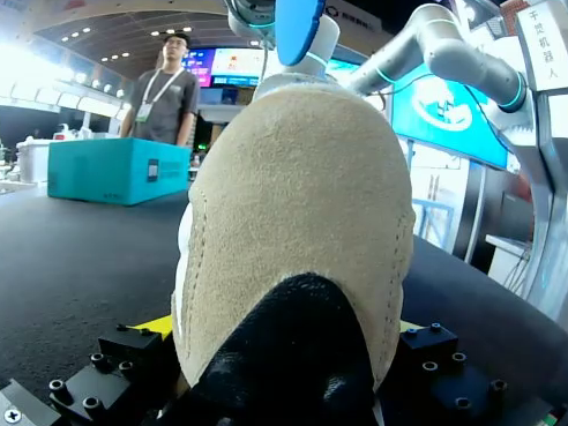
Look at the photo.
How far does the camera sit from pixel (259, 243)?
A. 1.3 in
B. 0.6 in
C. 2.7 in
C

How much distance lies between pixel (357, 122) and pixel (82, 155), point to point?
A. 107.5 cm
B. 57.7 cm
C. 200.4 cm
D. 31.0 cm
B

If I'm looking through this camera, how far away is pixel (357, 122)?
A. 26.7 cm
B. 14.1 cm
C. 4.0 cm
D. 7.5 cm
D

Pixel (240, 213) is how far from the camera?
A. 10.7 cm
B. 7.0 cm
B

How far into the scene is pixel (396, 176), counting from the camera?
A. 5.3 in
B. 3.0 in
B

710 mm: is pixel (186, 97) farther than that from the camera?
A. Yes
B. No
A

